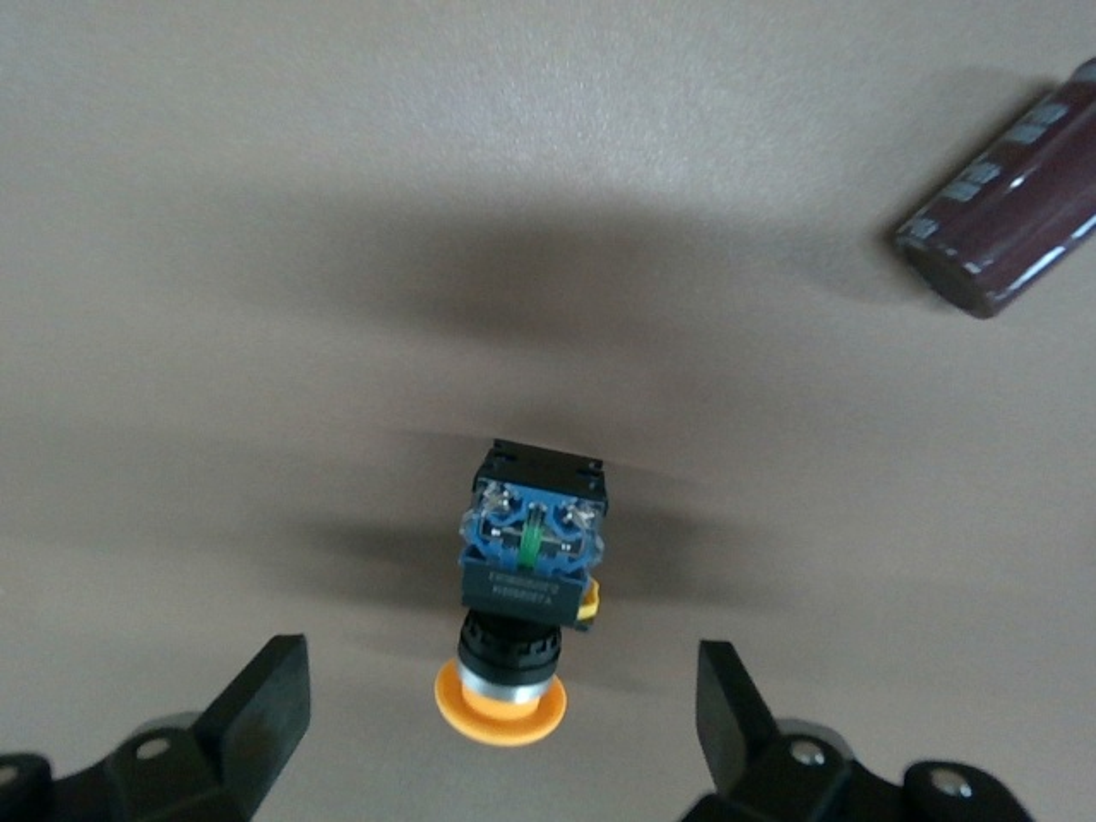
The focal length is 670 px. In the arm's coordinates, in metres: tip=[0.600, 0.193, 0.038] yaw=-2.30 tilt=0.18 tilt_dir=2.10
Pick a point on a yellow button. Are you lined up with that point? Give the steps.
Yellow button: at (514, 668)
Where the gripper would land: (513, 624)
Error right in the image ~ 0.000 m
Error up in the image ~ -0.013 m
Image right, in the arm's axes = (cos(yaw), sin(yaw)) = (cos(-2.30), sin(-2.30)) = (-0.666, -0.746)
Image up, in the arm's axes = (-sin(yaw), cos(yaw)) = (0.746, -0.666)
Move = error right * image right + error up * image up = 0.000 * (-0.666, -0.746) + (-0.013) * (0.746, -0.666) = (-0.010, 0.009) m
New position = tip + move = (0.600, 0.193) + (-0.010, 0.009) = (0.590, 0.202) m
Length of the move = sqrt((-0.010)**2 + 0.009**2) = 0.013 m
Lined up (within 0.02 m)? 0.013 < 0.02, so yes
